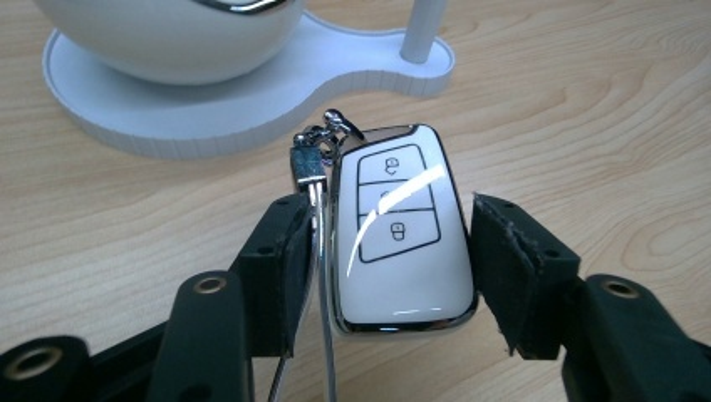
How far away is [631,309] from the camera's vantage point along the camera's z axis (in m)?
0.060

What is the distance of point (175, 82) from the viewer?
7.37 inches

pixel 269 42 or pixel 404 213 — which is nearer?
pixel 404 213

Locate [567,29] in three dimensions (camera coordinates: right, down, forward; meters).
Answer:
(0.195, -0.159, 0.333)

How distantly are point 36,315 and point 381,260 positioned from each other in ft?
0.493

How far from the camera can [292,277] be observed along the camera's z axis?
79mm

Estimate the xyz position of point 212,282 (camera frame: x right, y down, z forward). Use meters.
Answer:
(-0.027, 0.015, 0.069)

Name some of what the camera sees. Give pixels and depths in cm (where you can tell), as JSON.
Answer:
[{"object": "bowl", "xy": [175, 32], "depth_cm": 15.6}, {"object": "small metal clasp", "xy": [317, 151]}, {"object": "car key fob", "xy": [401, 230], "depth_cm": 9.5}]

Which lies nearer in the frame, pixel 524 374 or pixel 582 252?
pixel 524 374

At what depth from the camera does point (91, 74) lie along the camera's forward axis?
0.208 metres

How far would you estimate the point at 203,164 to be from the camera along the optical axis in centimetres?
19.8

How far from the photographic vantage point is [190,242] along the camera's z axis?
173 millimetres

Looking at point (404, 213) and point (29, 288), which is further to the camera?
point (29, 288)

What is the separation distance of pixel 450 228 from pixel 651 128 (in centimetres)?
26.3

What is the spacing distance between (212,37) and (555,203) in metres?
0.204

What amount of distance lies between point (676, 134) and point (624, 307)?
286 mm

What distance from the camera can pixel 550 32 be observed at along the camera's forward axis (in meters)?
0.326

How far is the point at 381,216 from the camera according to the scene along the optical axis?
97mm
